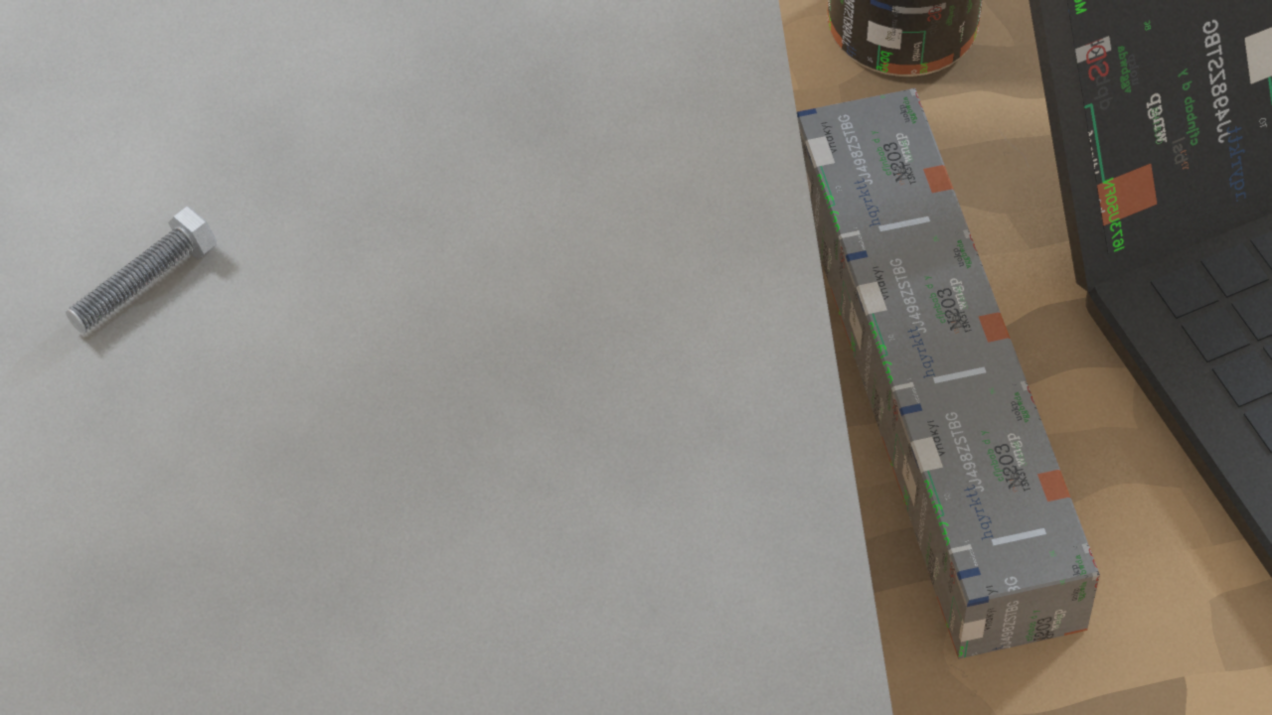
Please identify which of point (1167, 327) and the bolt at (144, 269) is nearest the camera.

the bolt at (144, 269)

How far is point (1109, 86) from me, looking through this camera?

roughly 1.00 meters

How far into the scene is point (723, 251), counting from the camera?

roughly 0.83 meters

